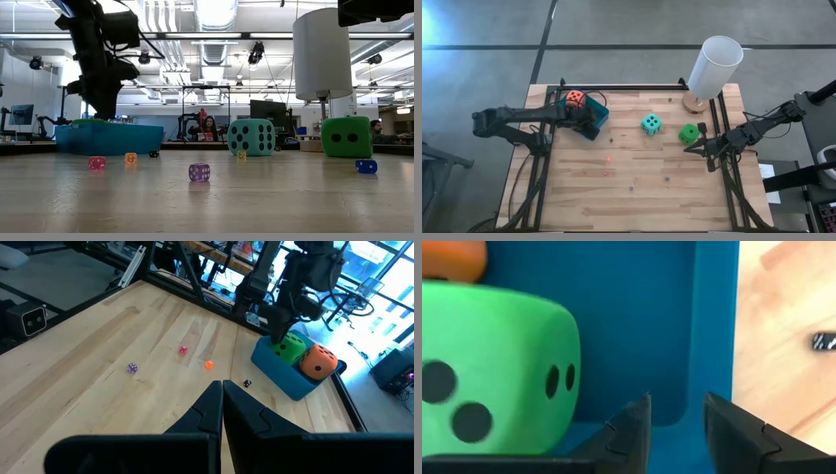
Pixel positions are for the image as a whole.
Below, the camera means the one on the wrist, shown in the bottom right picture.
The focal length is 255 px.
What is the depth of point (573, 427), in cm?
18.1
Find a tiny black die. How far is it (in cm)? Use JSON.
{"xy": [828, 341], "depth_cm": 18.0}
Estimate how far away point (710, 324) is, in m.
0.16
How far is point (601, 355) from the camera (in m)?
0.18
